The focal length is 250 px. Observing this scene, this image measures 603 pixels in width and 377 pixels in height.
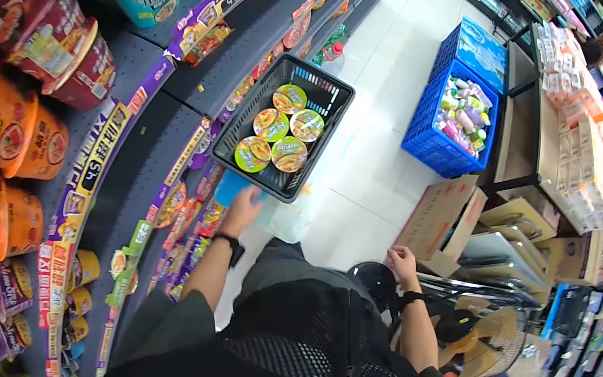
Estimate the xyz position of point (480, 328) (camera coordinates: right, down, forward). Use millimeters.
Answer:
(614, 517, 633)

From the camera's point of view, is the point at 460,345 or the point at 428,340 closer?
the point at 428,340

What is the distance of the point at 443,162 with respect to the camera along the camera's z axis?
4.796ft

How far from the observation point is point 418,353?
1.293 ft

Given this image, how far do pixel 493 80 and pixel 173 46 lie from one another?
1968 mm

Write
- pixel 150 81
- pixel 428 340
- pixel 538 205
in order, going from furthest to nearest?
1. pixel 538 205
2. pixel 428 340
3. pixel 150 81

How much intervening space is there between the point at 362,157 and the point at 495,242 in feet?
3.197

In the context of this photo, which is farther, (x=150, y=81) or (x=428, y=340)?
(x=428, y=340)

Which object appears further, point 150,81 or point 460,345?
point 460,345

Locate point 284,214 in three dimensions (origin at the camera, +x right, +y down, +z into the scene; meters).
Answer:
(-0.071, 0.107, 1.026)

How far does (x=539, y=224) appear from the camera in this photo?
1068 millimetres

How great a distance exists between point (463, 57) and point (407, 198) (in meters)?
1.112

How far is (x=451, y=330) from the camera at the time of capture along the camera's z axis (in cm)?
56.9

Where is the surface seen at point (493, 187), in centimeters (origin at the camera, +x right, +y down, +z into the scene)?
(112.5, 1.1, 118.6)

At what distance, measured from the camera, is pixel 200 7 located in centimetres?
31.1

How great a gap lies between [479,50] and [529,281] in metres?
1.684

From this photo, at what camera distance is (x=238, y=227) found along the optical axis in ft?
2.016

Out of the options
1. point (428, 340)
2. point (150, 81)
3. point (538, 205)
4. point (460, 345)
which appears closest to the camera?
point (150, 81)

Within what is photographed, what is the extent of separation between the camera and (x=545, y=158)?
81.6cm

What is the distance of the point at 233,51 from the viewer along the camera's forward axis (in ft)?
2.048

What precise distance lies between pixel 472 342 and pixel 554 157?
1.086 meters

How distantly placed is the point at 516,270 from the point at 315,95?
148.7 centimetres

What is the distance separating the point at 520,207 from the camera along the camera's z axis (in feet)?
3.638
